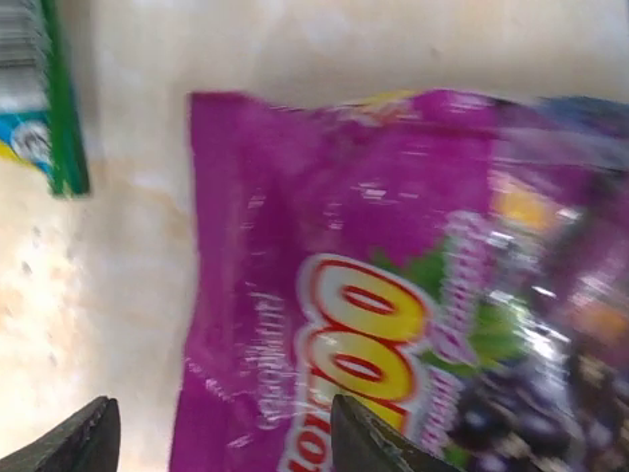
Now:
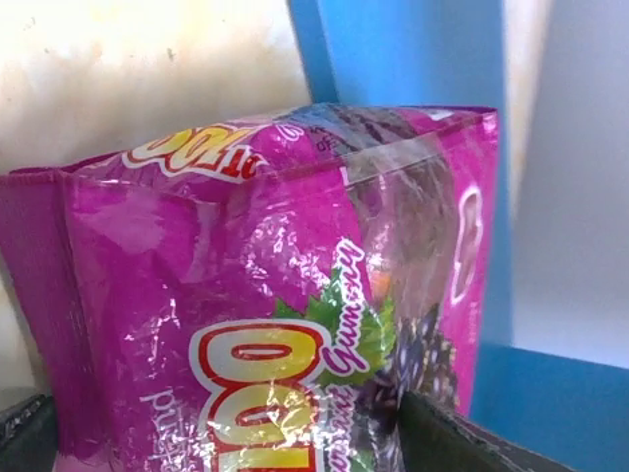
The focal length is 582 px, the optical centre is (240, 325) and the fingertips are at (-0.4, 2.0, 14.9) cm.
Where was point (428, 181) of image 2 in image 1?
out of view
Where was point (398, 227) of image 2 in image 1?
[569, 228]
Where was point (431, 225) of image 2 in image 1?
out of view
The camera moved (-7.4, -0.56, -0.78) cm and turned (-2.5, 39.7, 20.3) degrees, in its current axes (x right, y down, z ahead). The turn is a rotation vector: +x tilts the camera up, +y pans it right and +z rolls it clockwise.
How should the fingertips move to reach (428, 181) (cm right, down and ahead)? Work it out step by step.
Match in image 1: out of view, so can't triangulate
Estimated depth ≈ 14.9 cm
Right of the camera = (x - centre x) × depth / focal length = (428 - 240) × 14.9 / 582 = 4.8 cm
Down from the camera = (y - centre y) × depth / focal length = (181 - 325) × 14.9 / 582 = -3.7 cm
Offset = (right, down, depth) - fingertips = (4.8, -3.7, 14.9) - (-0.4, 2.0, 14.9) = (5.2, -5.7, 0.0) cm
If I closed now, would that point be between the fingertips? no
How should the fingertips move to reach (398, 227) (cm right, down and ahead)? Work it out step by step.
Match in image 1: (569, 228)
Lens distortion: small
Corrected for the turn = (569, 228) rotated by (2.5, -39.7, -20.3) degrees = (91, 182)
Shift in x = 91 - 398 = -307 px
Pixels from centre = 91 - 240 = -149 px
Depth = (focal length × move right - pixels from centre × move ahead) / shift = (582 × (-7.4) - (-149) × (-0.78)) / (-307) = (-4306.8 - 116.22) / (-307) = -4423.02 / (-307) = 14.4 cm
Right of the camera = (x - centre x) × depth / focal length = (398 - 240) × 14.4 / 582 = 3.9 cm
Down from the camera = (y - centre y) × depth / focal length = (227 - 325) × 14.4 / 582 = -2.4 cm
Offset = (right, down, depth) - fingertips = (3.9, -2.4, 14.4) - (-0.4, 2.0, 14.9) = (4.3, -4.4, -0.5) cm
If I closed now, would that point be between the fingertips? no
